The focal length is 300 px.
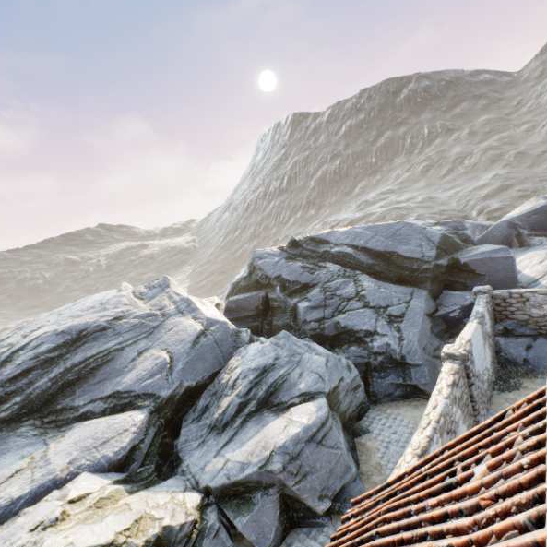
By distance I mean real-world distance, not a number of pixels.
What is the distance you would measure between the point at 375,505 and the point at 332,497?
4.93 m

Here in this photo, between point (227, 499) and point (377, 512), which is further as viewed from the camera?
point (227, 499)

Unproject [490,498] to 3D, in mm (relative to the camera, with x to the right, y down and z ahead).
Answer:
(1862, 1935, 2555)

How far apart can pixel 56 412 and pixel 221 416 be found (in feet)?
22.7

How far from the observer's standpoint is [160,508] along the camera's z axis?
7.75 m

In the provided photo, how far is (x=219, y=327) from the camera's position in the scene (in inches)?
571

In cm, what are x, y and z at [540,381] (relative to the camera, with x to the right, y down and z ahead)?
(1024, 415, 1144)

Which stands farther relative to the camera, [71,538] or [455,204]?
[455,204]

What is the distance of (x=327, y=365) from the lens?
444 inches

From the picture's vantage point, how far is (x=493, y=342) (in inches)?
503

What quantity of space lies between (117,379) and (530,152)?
6306cm

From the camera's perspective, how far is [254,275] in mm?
20068

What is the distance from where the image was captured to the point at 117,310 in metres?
16.1

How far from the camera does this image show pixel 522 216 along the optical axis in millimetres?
19382

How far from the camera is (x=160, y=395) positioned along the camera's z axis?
11.0m

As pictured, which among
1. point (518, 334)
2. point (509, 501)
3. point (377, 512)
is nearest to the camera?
point (509, 501)

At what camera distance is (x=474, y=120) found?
224ft

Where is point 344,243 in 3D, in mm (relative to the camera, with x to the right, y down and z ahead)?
(4392, -1823, 18332)

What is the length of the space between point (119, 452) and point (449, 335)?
48.0 ft

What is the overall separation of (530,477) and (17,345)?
19.5 m

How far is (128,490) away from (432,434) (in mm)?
8303

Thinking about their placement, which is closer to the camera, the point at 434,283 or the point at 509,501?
the point at 509,501

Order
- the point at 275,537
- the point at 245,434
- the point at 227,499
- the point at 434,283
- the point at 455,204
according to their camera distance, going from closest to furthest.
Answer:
the point at 275,537
the point at 227,499
the point at 245,434
the point at 434,283
the point at 455,204
